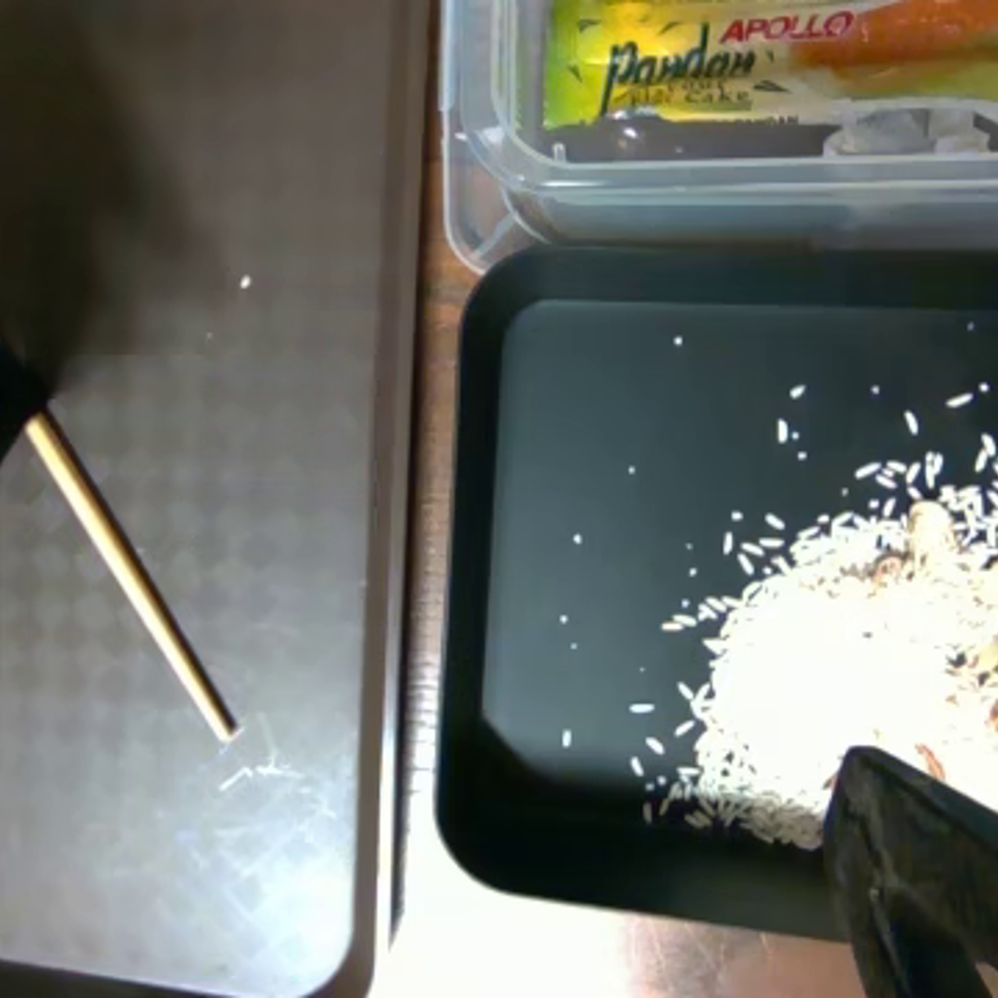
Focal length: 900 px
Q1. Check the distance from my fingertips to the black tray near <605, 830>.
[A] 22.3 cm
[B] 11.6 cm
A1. A

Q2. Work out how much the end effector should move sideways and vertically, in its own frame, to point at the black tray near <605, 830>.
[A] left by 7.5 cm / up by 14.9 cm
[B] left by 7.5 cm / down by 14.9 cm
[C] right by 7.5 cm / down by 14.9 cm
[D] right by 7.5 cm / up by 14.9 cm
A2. C

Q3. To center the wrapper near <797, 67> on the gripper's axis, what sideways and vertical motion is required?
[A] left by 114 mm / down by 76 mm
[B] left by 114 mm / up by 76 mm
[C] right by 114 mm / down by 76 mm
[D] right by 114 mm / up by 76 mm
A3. D

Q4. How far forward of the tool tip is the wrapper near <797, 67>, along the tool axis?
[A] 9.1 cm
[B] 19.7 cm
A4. B

